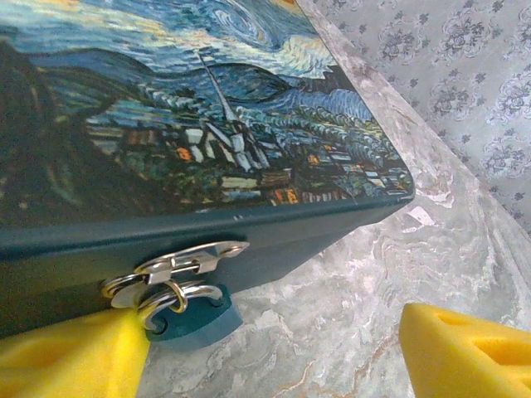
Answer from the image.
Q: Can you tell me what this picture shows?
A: A dark teal box with a Starry Night-style village scene on its lid and a metal clasp on its front sits on a grey marbled surface, with yellow gripper fingers at the lower edges of the view.
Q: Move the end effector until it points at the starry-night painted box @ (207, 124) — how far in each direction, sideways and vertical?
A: left 0.015 m and up 0.055 m
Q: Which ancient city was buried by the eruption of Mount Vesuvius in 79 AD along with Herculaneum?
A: Pompeii was buried by that eruption.
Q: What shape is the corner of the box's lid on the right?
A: Rounded
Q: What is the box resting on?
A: A grey marbled surface
